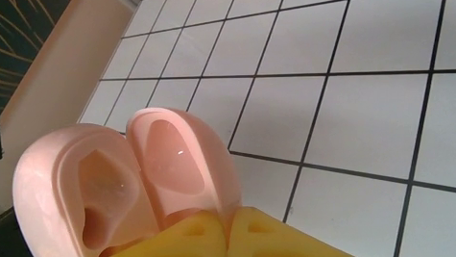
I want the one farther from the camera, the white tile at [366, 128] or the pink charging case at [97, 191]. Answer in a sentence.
The white tile sits farther back.
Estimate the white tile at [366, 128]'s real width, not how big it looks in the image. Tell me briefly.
Roughly 3.6 in.
